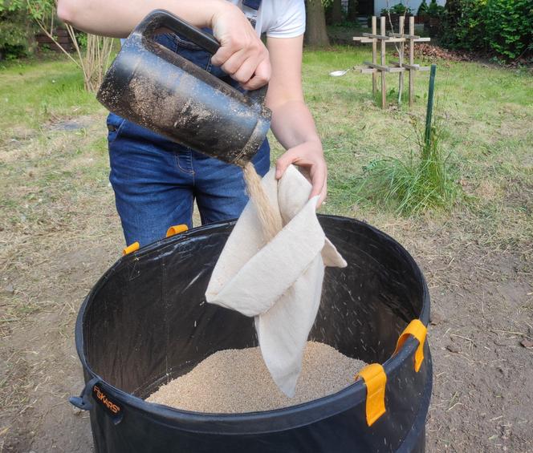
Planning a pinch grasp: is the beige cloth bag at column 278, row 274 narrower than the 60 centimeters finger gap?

yes

